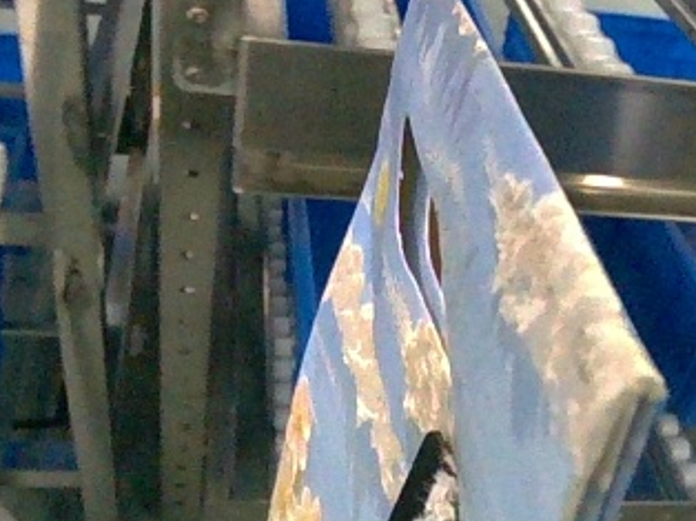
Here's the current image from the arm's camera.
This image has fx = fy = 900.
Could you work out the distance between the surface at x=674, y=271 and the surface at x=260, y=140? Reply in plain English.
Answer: Straight-line distance, the surface at x=674, y=271 to the surface at x=260, y=140: 28.0 inches.
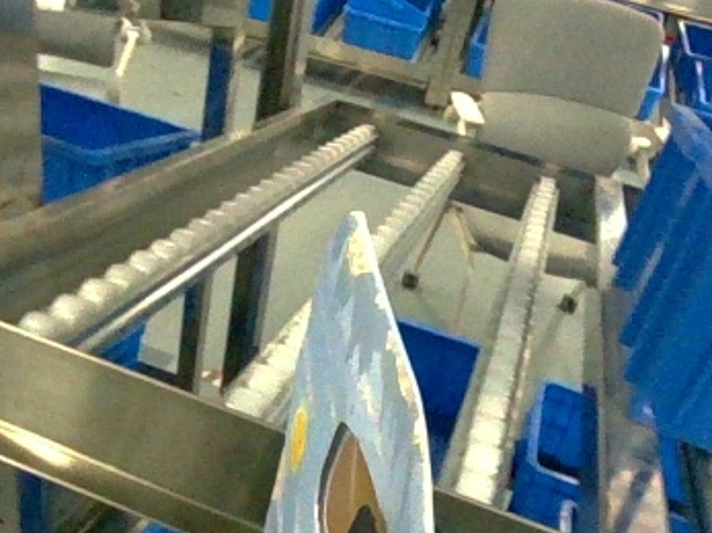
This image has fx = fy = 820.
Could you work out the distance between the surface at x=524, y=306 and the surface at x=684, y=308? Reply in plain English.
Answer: Straight-line distance, the surface at x=524, y=306 to the surface at x=684, y=308: 12.9 inches.
